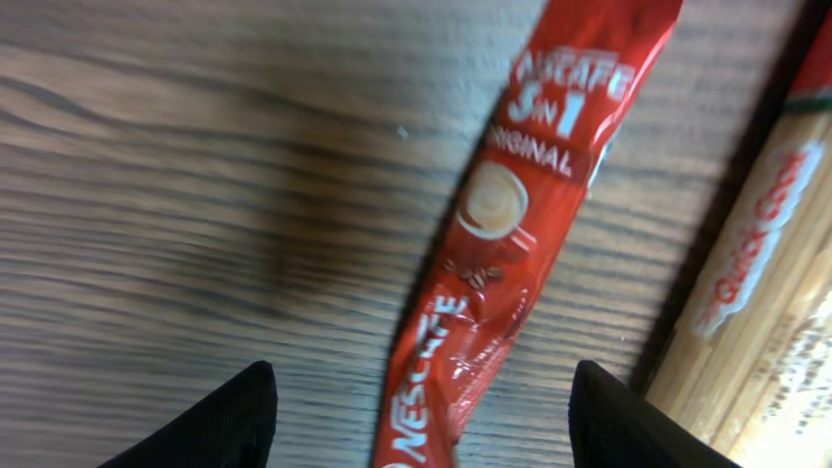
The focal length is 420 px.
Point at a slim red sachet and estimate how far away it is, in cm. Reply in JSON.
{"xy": [599, 38], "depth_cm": 9.0}
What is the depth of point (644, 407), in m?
0.07
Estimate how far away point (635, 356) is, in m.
0.12
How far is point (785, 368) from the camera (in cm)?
9.4
